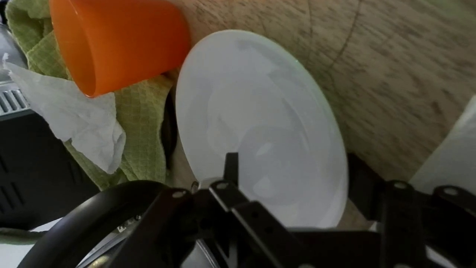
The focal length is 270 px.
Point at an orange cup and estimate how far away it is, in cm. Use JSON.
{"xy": [123, 37], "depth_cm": 18.5}
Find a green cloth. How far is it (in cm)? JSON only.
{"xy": [139, 98], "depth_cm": 28.3}
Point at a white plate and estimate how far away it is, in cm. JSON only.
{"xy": [253, 109], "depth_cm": 20.5}
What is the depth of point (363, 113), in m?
0.15
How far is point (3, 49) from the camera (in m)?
0.42
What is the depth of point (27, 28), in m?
0.32
